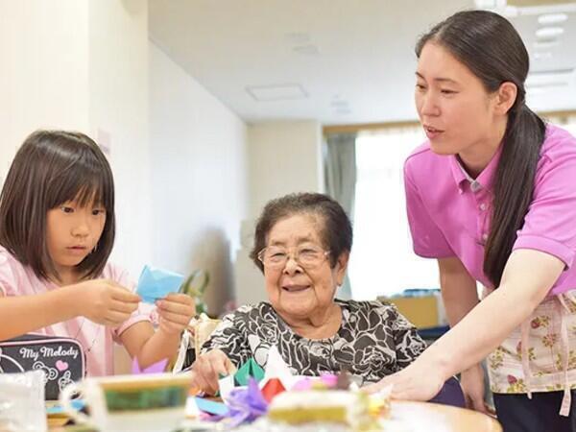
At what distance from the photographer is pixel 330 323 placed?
1.54 meters

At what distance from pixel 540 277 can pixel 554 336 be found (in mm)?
251

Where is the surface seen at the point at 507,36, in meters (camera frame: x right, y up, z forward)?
(0.39, 0.32, 1.29)

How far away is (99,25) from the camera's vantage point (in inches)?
116

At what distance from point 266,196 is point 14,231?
6.55 meters

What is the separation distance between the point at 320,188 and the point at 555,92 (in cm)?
258

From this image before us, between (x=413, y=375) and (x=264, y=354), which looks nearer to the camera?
(x=413, y=375)

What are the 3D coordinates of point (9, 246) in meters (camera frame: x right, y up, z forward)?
(-0.56, -0.06, 1.46)

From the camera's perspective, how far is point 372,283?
817cm

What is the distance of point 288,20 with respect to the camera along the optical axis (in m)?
4.75

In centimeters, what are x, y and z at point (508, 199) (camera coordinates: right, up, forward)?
(39, 3, 129)

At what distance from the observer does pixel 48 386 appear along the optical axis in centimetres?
125

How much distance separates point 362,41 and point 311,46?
1.22 feet

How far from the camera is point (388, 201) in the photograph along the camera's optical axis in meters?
8.26

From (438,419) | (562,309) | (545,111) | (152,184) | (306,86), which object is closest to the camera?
(438,419)

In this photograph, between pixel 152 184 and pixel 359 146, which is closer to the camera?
pixel 152 184

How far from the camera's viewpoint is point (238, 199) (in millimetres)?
7484

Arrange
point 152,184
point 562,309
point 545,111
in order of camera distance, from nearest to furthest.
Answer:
point 562,309, point 152,184, point 545,111

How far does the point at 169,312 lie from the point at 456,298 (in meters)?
0.70

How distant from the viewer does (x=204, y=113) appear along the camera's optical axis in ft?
20.7

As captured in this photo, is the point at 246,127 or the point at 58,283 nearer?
the point at 58,283

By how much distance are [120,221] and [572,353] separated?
6.93 ft

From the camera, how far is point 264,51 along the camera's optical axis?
5367 mm
